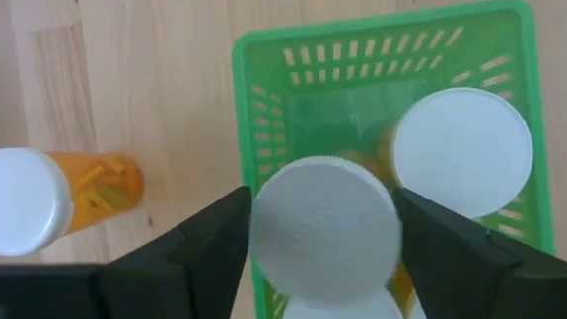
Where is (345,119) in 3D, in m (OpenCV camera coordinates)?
(0.035, -0.022, 0.177)

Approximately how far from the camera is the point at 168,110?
7.61 inches

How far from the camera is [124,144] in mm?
198

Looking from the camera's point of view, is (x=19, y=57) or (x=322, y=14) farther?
(x=19, y=57)

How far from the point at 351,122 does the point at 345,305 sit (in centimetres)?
10.9

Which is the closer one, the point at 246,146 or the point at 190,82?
the point at 246,146

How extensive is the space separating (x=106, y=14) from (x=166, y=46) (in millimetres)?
45

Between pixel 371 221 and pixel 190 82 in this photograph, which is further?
pixel 190 82

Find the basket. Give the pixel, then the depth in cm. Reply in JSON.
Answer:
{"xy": [273, 66], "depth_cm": 14.4}

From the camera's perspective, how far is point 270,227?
0.296ft

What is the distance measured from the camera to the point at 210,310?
0.07m

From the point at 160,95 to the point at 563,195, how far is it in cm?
23.1

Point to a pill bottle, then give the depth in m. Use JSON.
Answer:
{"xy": [324, 224], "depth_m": 0.088}

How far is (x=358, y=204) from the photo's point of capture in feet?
0.28

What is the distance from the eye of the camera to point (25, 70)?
0.21 meters

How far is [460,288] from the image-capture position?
0.218 feet

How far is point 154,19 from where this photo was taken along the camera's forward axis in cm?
19.3

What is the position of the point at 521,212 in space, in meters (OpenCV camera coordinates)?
(0.090, 0.020, 0.118)

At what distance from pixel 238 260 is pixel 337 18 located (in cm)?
14.4
